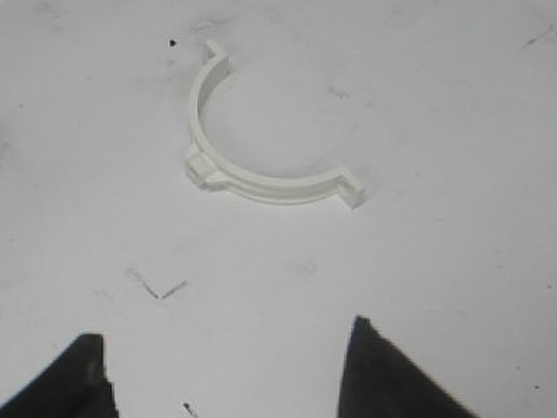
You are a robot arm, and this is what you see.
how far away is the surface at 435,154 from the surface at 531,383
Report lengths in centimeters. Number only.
15.2
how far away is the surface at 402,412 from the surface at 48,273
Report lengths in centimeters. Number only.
33.9
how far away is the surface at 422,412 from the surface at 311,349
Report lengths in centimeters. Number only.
30.0
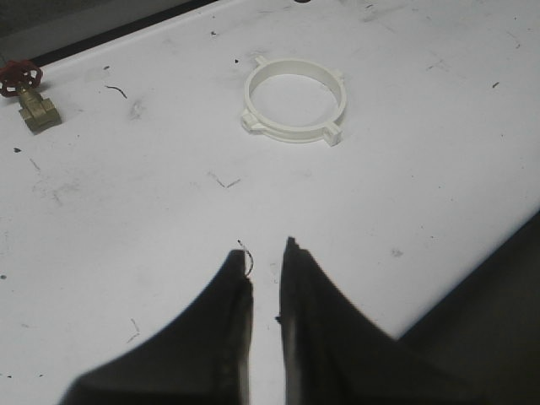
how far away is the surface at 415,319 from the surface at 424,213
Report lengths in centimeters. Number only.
11.0
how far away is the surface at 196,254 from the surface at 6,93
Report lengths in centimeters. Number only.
29.4
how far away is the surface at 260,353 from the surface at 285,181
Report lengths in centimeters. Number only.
17.2
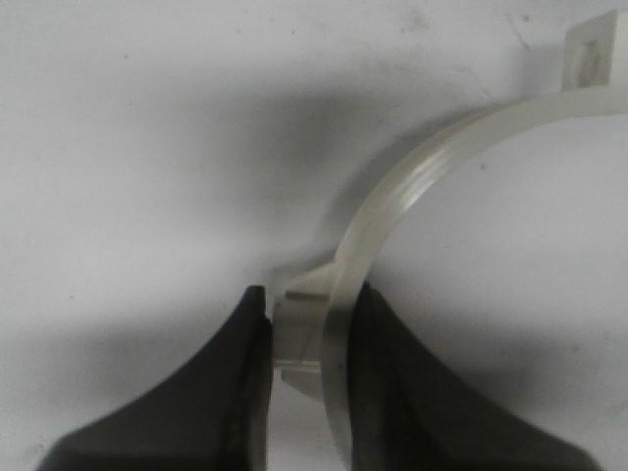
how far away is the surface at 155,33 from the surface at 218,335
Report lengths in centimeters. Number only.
8.3
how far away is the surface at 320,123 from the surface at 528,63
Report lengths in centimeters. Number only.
6.2
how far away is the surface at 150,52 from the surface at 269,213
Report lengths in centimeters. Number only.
5.3
